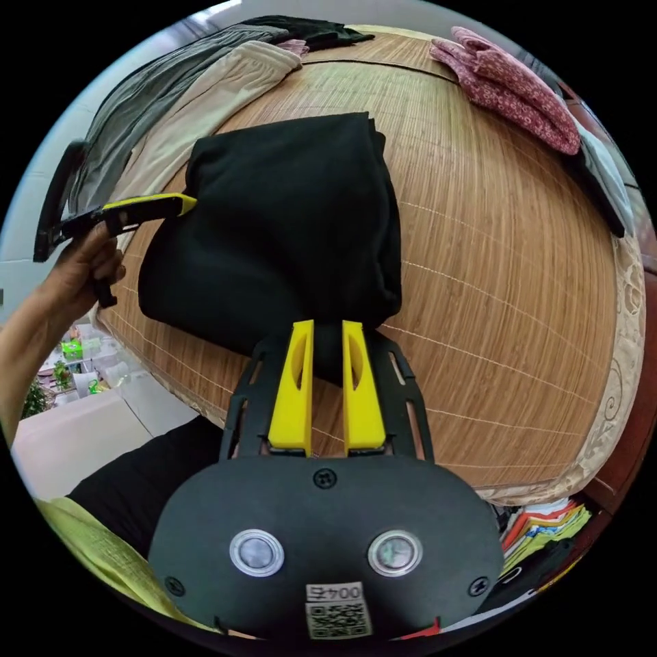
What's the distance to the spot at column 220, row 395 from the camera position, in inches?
It's 7.6 in away.
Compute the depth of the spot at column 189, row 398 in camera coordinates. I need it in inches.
Approximately 8.0 in.
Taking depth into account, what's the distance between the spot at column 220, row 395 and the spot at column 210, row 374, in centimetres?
2.8 cm
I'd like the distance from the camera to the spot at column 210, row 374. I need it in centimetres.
About 19.4 cm from the camera.
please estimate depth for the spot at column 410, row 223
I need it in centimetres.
The depth is 14.7 cm.
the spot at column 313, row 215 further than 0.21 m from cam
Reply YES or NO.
NO
